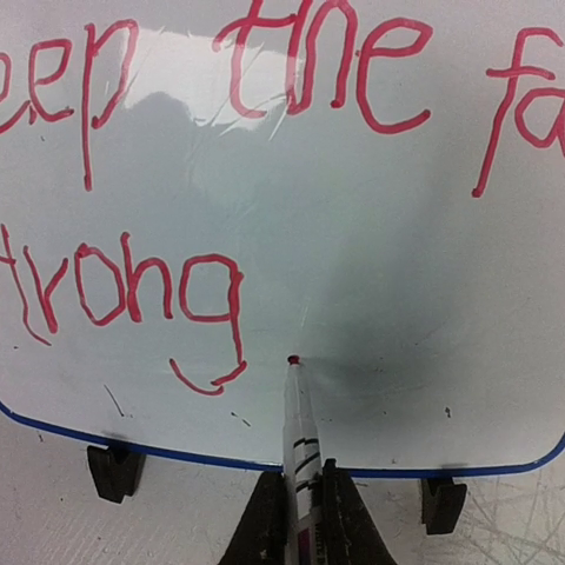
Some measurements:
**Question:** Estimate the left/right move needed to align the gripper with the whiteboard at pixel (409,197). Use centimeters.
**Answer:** right 2.9

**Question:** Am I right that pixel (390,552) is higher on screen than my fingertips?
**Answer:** no

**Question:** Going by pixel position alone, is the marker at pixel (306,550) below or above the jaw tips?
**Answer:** below

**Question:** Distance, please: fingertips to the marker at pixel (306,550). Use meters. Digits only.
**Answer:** 0.023

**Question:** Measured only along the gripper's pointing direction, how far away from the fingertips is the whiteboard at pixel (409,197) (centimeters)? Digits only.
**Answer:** 5.3

